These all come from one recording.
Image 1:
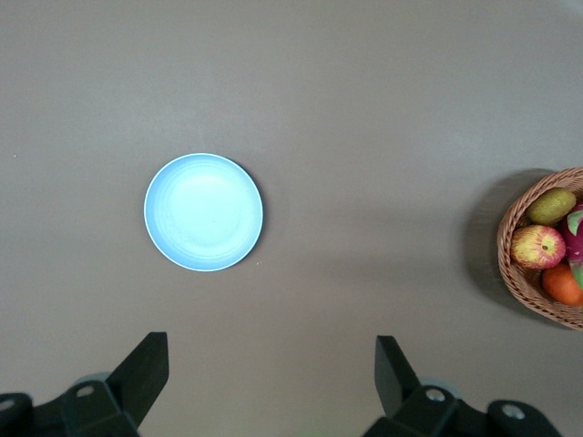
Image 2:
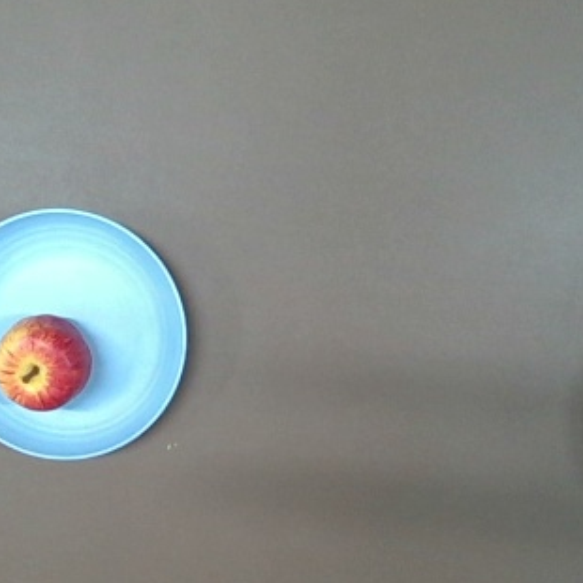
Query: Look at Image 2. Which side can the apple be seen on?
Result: left
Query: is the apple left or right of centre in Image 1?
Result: right
